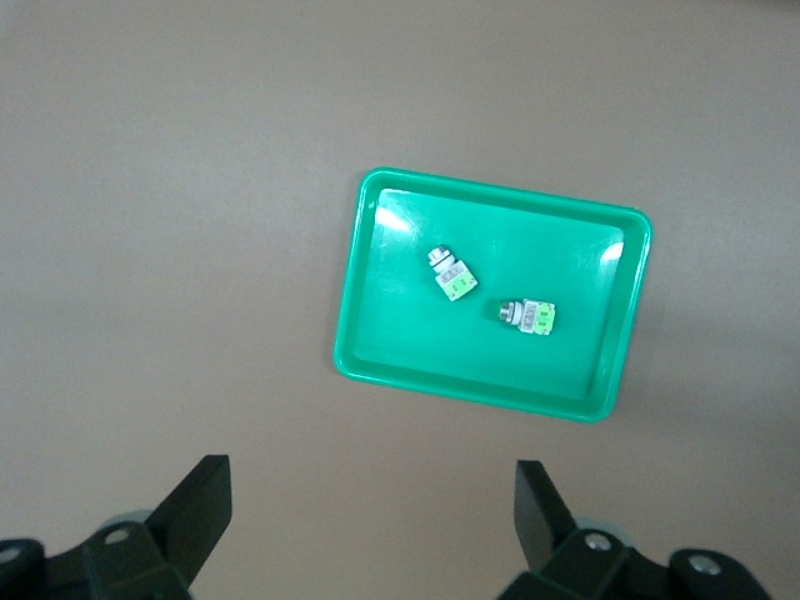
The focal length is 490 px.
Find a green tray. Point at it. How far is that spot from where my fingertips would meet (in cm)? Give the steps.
Where the fingertips would meet: at (373, 488), depth ~ 16.4 cm
Green tray: at (568, 253), depth ~ 57.5 cm
Forward = object depth - fingertip depth = 57.5 - 16.4 = 41.1 cm
Right of the fingertips ~ 20.5 cm
Down from the fingertips ~ -12.4 cm
Straight-line distance = sqrt(forward**2 + right**2 + down**2) = sqrt(41.1**2 + 20.5**2 + (-12.4)**2) = 47.6 cm
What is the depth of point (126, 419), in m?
0.636
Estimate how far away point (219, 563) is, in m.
0.652
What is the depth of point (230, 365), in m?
0.618
